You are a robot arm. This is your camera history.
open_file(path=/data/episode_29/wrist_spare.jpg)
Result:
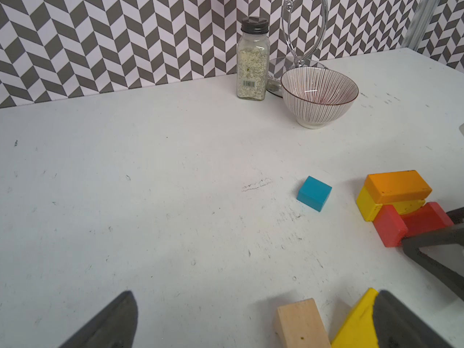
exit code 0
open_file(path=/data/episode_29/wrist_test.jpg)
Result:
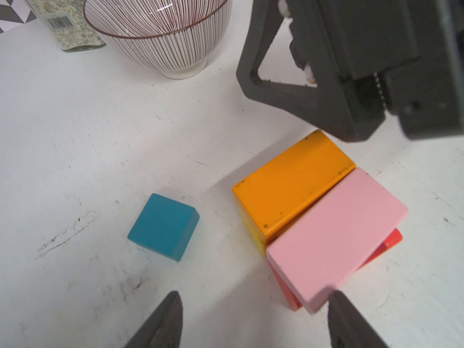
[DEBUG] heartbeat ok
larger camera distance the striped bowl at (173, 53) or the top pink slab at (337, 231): The striped bowl.
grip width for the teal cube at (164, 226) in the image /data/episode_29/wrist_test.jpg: 3.3 centimeters.
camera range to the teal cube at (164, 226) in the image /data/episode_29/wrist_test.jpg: 14.3 centimeters.
